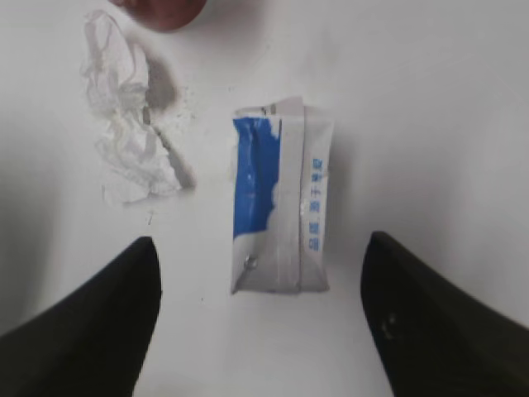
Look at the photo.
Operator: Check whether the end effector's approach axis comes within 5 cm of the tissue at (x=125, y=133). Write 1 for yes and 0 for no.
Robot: 0
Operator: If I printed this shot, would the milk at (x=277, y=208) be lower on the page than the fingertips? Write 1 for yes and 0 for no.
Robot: 0.
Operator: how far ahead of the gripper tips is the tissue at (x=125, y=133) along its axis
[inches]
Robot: Something like 4.6 in.
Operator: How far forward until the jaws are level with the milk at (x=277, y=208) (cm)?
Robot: 2.7 cm ahead.
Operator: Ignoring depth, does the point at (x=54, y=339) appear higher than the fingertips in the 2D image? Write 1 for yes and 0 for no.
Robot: 0.
